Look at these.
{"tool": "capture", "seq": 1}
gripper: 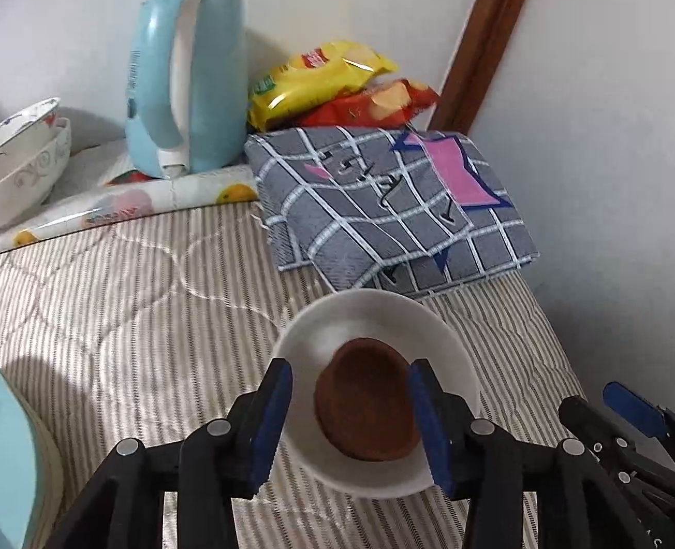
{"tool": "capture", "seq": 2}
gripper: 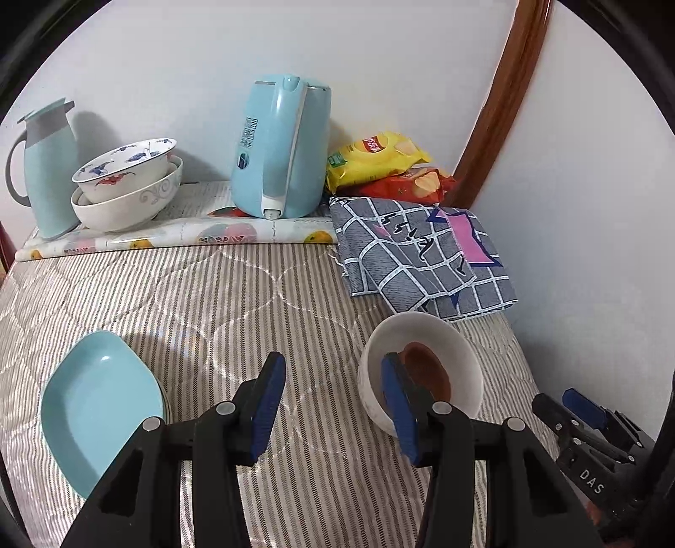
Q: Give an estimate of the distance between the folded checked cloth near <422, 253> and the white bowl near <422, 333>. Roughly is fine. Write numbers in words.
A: One hundred thirty millimetres
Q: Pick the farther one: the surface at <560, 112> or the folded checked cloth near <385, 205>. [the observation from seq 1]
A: The surface at <560, 112>
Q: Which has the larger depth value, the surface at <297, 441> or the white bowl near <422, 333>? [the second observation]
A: The white bowl near <422, 333>
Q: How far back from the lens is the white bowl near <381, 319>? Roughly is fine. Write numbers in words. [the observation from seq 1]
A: Two hundred two millimetres
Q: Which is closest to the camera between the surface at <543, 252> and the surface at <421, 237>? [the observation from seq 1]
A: The surface at <421, 237>
